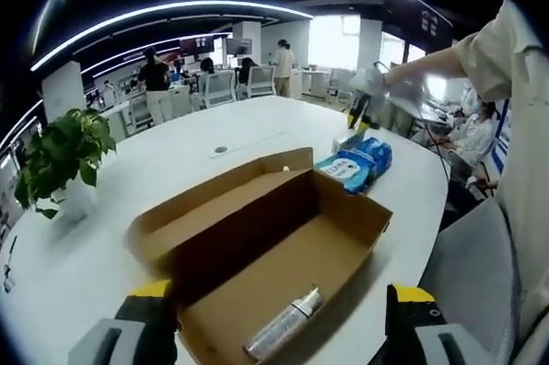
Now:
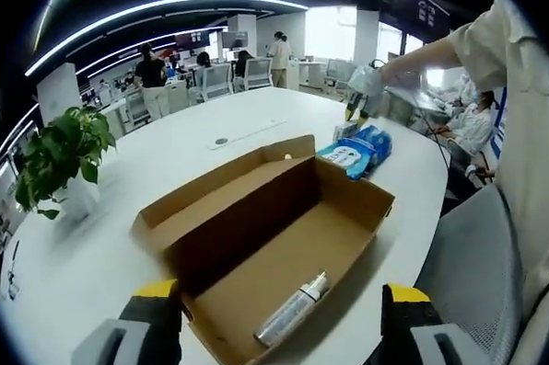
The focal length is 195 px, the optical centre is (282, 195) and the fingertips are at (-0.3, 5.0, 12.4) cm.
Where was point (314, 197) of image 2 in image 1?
[312, 210]
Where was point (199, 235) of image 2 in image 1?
[193, 246]
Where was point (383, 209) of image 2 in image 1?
[380, 224]
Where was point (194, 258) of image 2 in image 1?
[188, 268]
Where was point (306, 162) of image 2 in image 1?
[304, 174]
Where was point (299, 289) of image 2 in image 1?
[291, 304]
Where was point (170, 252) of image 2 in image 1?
[164, 261]
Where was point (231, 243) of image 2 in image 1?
[226, 254]
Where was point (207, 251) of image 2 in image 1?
[201, 261]
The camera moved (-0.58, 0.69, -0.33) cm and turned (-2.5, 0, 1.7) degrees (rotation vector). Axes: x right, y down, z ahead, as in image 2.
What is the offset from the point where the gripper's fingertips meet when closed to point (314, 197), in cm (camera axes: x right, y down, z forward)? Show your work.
Same point in image 1: (312, 210)
Lens distortion: small
Corrected for the turn = (312, 210) rotated by (2.5, 0, -1.7) degrees = (312, 201)
Disparity in y = 201 - 197 = 4 px, too small to triangulate
Depth by eye ~ 36.6 cm
Right of the camera ~ 6.0 cm
Down from the camera ~ 0.2 cm
Offset = (right, down, depth) - fingertips = (6.0, 0.2, 36.6) - (-0.3, 5.0, 12.4) = (6.3, -4.8, 24.2) cm
Would closing now pinch that exact spot? no
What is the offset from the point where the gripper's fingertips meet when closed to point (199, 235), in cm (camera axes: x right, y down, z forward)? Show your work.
Same point in image 1: (193, 246)
Lens distortion: small
Corrected for the turn = (193, 246) rotated by (2.5, 0, -1.7) degrees = (195, 240)
Disparity in y = 240 - 235 = 5 px, too small to triangulate
Depth by eye ~ 21.8 cm
Right of the camera ~ -10.1 cm
Down from the camera ~ 4.9 cm
Offset = (right, down, depth) - fingertips = (-10.1, 4.9, 21.8) - (-0.3, 5.0, 12.4) = (-9.8, -0.1, 9.4) cm
Would closing now pinch that exact spot? no
